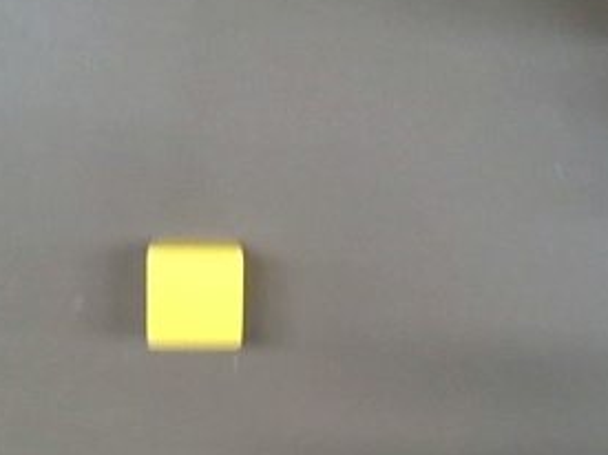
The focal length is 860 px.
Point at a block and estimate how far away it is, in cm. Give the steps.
Location: (193, 277)
Endpoints: (195, 244), (195, 350)
Size in the image = 350 − 244 = 106 px
Real size ≈ 5.5 cm
Depth = focal length × real size ÷ size in the image = 860 × 5.5 ÷ 106 = 44.6 cm
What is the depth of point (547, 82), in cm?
47.9
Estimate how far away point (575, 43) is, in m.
0.477
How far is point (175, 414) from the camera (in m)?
0.499
